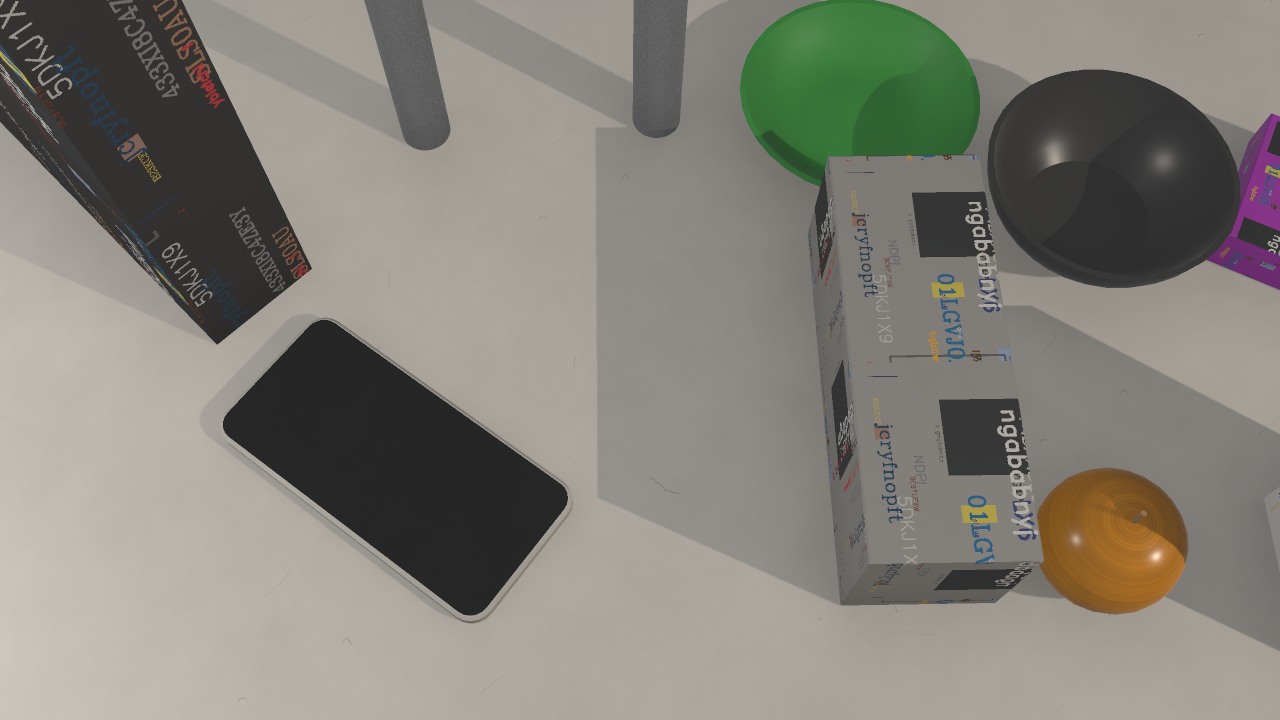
Operator: Distance from the spot at pixel (x=764, y=93) to the box at (x=918, y=385)?
(A) 5.7 in
(B) 4.0 in
(C) 8.1 in
Robot: C
Operator: The box at (x=918, y=385) — depth?
(A) 5.2 in
(B) 39.3 in
(C) 10.2 in
(D) 20.0 in
Robot: D
Operator: Give me the depth of the spot at pixel (x=563, y=511).
(A) 21.7 in
(B) 82.7 in
(C) 33.9 in
(D) 52.9 in
Robot: A
Operator: In this image, which is closer: the spot at pixel (x=830, y=22) or the phone at (x=398, y=468)?
(A) the spot at pixel (x=830, y=22)
(B) the phone at (x=398, y=468)
Robot: B
Operator: Check whether the spot at pixel (x=558, y=513) lies at a greater depth than the spot at pixel (x=764, y=93).
(A) Yes
(B) No
Robot: B
Operator: In terms of depth, which comes first from the camera: the spot at pixel (x=999, y=422) or the bowl at (x=1111, y=179)?
(A) the spot at pixel (x=999, y=422)
(B) the bowl at (x=1111, y=179)
Robot: A
Operator: What is the distance between the camera and the spot at pixel (x=628, y=347)?
(A) 23.4 in
(B) 49.7 in
(C) 5.2 in
(D) 11.0 in
Robot: A
Operator: Is the spot at pixel (x=1274, y=347) in excess of 10 in from the lens?
(A) No
(B) Yes
Robot: B
